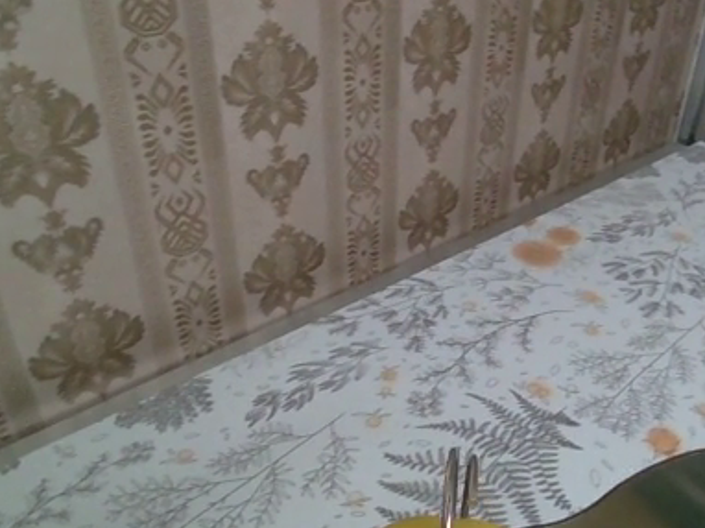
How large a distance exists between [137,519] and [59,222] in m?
0.164

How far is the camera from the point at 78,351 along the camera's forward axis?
450 mm

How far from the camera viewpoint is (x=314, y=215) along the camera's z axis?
523mm

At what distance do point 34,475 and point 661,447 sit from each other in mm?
353

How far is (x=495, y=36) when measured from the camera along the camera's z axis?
562mm

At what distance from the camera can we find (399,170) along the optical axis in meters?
0.558

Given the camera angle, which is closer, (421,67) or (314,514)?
(314,514)

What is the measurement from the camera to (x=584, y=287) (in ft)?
1.781

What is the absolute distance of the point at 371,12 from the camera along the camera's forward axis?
0.477m

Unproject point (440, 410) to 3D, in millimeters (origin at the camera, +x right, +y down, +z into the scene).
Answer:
(54, 90, 434)

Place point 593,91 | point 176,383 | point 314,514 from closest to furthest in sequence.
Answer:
point 314,514, point 176,383, point 593,91

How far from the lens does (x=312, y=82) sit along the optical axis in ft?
1.552

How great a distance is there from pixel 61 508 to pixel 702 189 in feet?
2.019

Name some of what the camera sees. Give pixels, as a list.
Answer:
- keyring [449, 495]

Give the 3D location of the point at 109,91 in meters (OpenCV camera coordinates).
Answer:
(-0.126, -0.090, 0.395)

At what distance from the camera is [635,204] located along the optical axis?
658mm

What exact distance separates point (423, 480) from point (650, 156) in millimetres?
537

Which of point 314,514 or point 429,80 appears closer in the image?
point 314,514
